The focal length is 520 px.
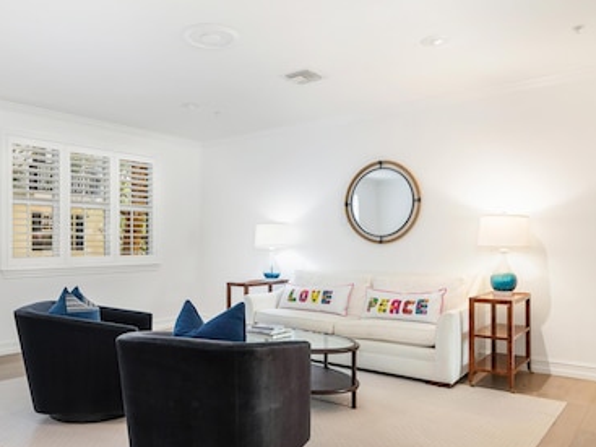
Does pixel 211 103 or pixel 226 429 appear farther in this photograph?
pixel 211 103

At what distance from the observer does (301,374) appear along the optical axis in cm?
263

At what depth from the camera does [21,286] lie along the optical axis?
17.2 ft

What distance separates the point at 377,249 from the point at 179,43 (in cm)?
298

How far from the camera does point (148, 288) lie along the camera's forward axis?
6.49 meters

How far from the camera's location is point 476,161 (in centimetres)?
498

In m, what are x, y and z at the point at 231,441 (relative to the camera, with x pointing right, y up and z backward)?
(-0.29, -0.95, -2.21)

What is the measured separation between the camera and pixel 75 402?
3117 mm

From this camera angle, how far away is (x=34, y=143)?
5.38 meters

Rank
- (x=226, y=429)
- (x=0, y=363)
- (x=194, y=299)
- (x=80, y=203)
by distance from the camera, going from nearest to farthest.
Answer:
(x=226, y=429) < (x=0, y=363) < (x=80, y=203) < (x=194, y=299)

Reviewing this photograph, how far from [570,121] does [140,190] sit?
4.75 m

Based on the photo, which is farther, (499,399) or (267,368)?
(499,399)

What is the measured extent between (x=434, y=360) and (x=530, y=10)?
2.55 m

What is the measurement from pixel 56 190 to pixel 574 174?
201 inches

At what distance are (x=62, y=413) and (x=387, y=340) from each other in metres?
2.54

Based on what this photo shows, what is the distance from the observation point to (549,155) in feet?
15.1

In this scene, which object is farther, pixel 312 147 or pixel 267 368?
pixel 312 147

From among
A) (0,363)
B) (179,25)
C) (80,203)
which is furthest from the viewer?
(80,203)

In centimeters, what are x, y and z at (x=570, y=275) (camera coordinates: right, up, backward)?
(228, -44, -446)

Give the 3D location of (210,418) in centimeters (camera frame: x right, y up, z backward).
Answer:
(-39, -85, -222)

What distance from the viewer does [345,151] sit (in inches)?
231

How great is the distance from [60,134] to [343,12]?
3762 mm

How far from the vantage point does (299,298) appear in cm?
526
